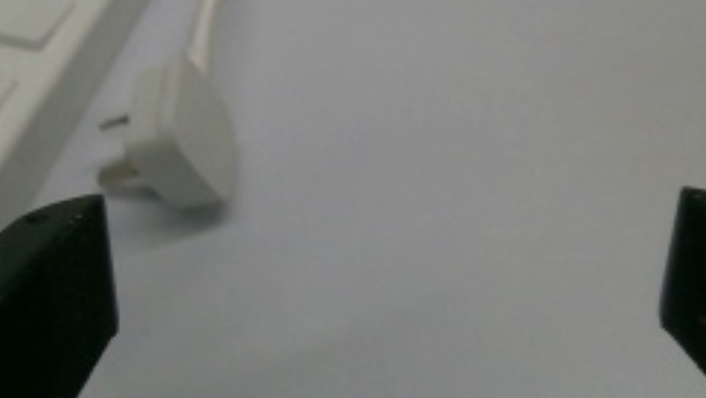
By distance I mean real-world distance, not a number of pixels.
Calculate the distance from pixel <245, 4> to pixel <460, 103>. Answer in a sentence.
I get 4.1in.
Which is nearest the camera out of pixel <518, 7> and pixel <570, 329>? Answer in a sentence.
Pixel <570, 329> is nearer.
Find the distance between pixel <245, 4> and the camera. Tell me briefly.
10.7in.
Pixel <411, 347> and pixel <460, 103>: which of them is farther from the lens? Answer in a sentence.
Pixel <460, 103> is further.
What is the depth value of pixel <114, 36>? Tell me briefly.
About 9.0in from the camera.
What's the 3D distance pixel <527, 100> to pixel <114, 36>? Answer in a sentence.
It comes to 6.5in.
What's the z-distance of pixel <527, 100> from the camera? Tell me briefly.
Depth: 10.3in.
